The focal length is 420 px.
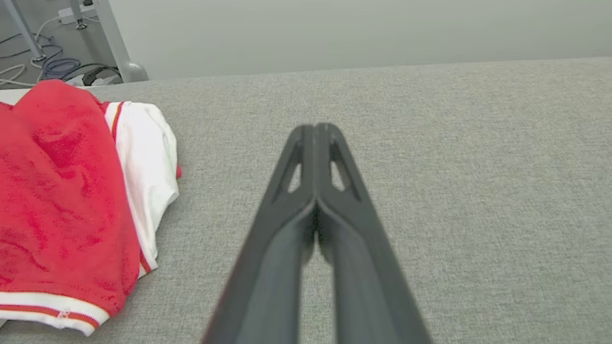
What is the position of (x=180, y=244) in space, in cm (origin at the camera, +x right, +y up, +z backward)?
(-8.4, -4.8, -29.0)

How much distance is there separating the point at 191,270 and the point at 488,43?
0.57 metres

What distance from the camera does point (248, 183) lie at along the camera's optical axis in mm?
325

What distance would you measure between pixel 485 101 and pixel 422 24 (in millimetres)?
294

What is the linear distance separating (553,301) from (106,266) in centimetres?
25.0

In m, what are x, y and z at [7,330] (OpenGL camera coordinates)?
(-0.179, -0.095, -0.259)

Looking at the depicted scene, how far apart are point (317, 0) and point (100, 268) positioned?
1.652ft

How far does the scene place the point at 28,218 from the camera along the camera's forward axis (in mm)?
253

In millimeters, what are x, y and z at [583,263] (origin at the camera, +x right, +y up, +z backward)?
(162, -53, -255)

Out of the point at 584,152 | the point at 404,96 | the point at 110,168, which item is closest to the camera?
the point at 110,168

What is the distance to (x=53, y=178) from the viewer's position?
0.26m

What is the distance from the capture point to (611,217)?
27.5cm

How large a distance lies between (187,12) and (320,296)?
1.817 feet

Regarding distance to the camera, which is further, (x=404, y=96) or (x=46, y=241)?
(x=404, y=96)

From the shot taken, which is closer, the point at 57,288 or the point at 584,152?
the point at 57,288

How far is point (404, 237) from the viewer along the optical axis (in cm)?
27.8

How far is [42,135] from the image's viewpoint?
285mm

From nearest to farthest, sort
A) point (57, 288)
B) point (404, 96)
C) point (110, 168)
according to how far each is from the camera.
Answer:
point (57, 288), point (110, 168), point (404, 96)

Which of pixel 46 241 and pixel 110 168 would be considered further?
pixel 110 168

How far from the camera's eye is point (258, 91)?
42.7 centimetres

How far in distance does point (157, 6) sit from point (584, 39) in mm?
670

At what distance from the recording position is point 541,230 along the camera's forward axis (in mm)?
272

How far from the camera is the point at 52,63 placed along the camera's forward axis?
1.28m
